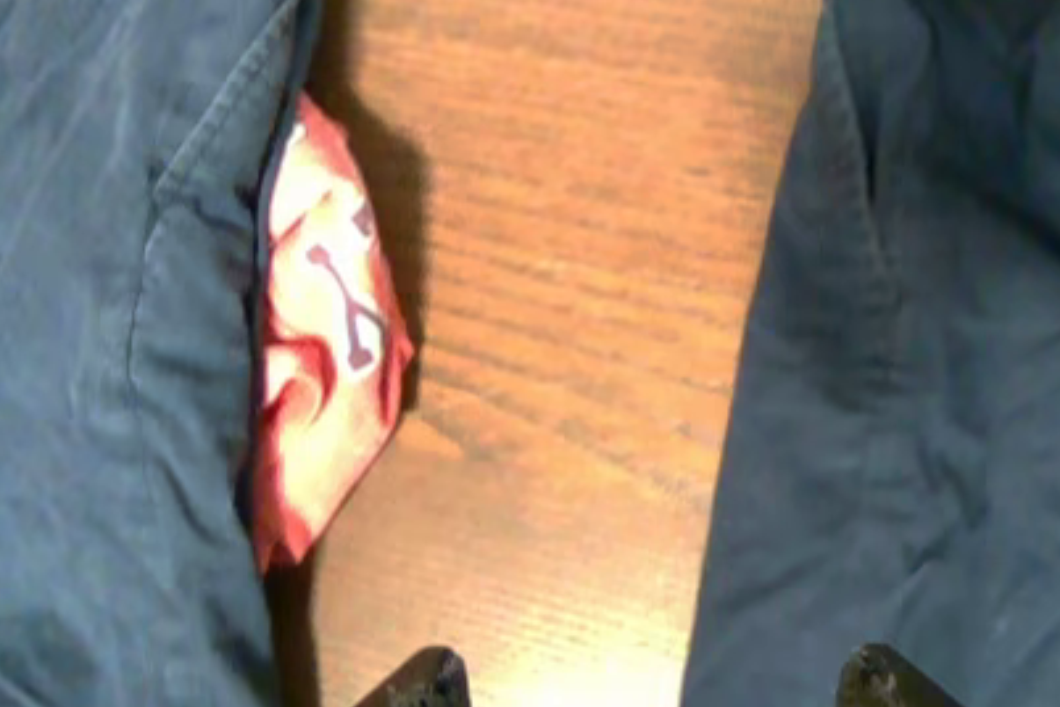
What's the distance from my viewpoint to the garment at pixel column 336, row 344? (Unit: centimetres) 26.3 centimetres
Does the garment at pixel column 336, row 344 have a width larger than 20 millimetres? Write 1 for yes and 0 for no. 1
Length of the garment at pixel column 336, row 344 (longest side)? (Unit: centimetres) 12.6 centimetres
